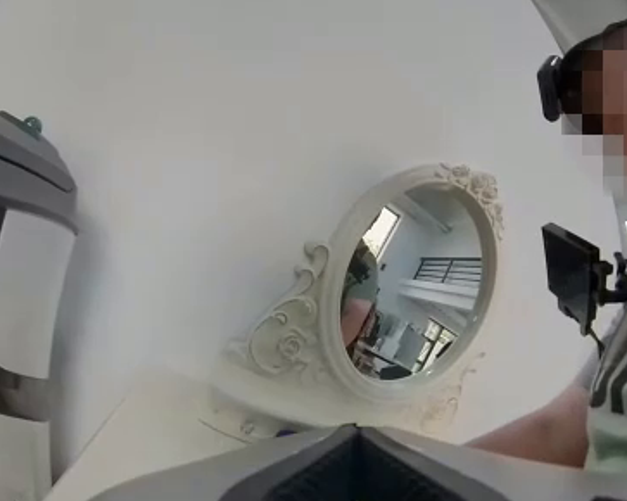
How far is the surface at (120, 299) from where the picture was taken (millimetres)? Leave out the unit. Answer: 517
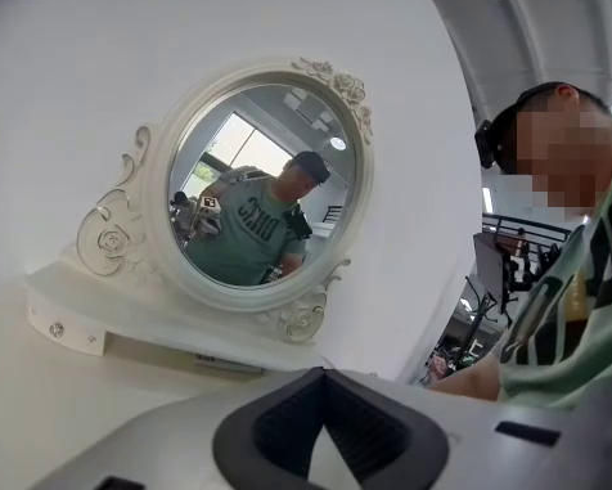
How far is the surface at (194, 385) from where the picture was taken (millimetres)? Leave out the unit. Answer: 315
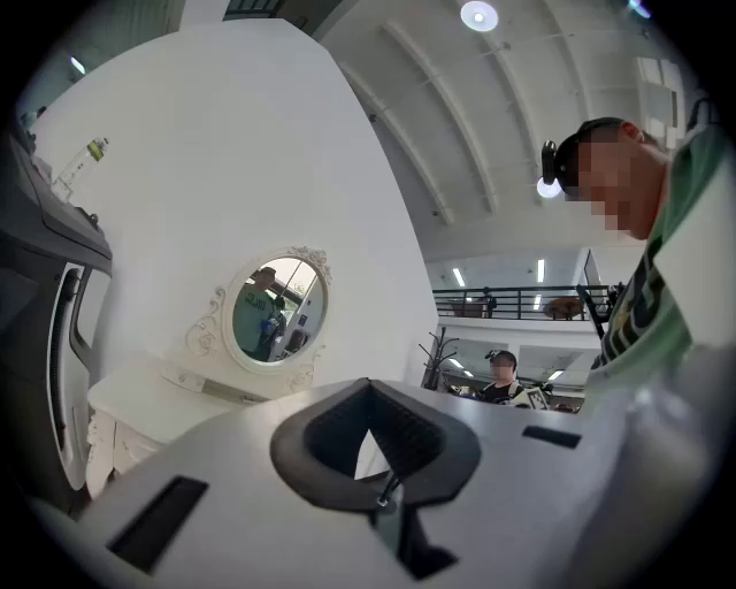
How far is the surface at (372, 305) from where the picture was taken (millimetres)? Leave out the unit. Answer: 1239
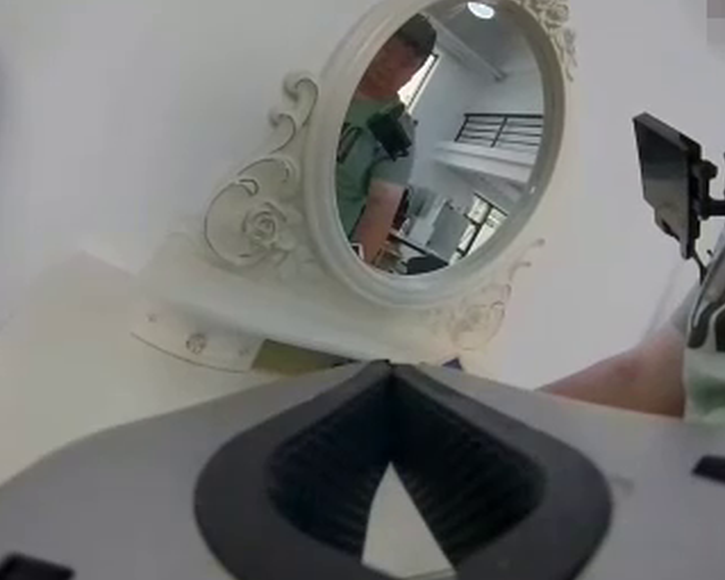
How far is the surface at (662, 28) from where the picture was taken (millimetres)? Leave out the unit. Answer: 570
